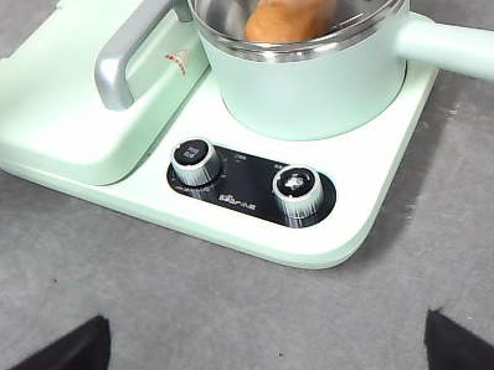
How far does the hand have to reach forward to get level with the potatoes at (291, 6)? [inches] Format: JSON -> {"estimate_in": 12.0}
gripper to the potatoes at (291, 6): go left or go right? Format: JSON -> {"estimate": "right"}
